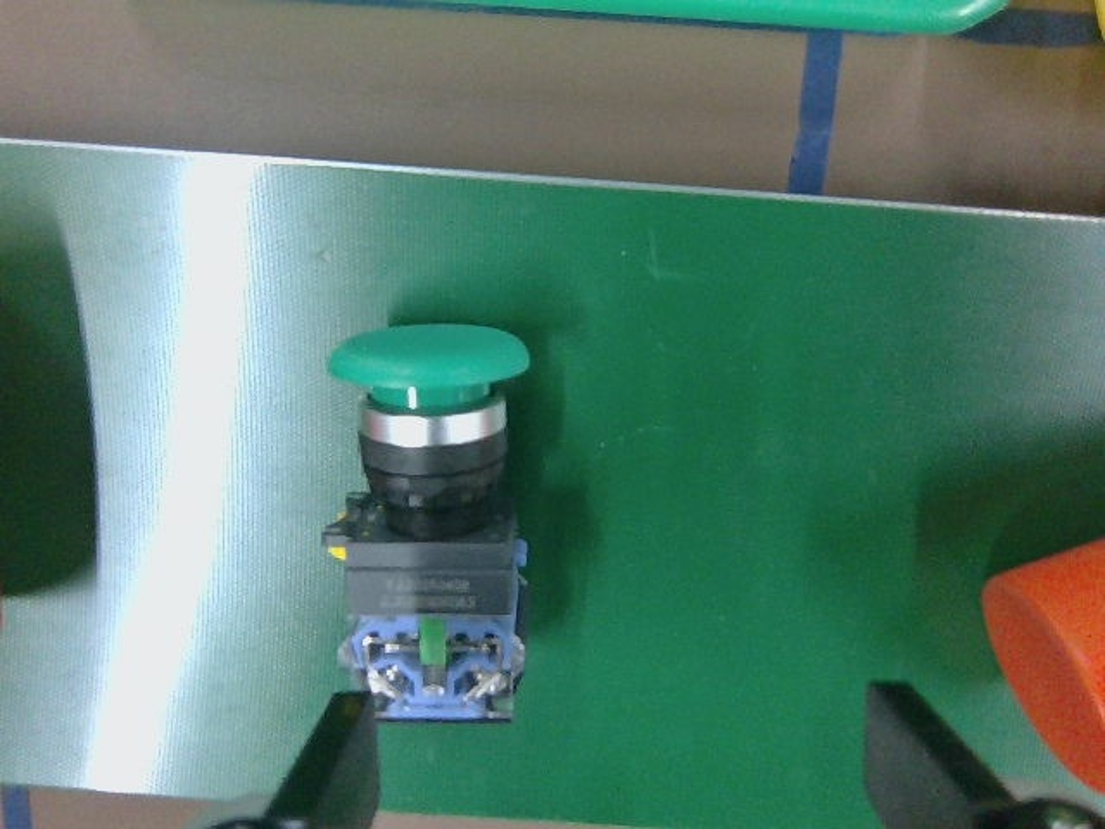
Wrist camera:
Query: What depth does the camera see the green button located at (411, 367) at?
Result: about 5.8 inches
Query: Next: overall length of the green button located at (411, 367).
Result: about 1.5 inches
